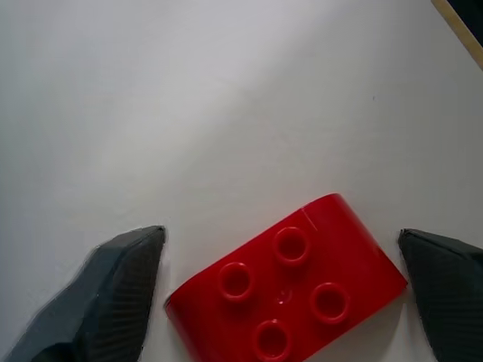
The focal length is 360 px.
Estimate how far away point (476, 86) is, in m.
0.121
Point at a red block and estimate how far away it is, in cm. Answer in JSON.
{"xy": [258, 311], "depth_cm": 8.5}
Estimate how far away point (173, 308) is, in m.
0.095
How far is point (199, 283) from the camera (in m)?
0.091
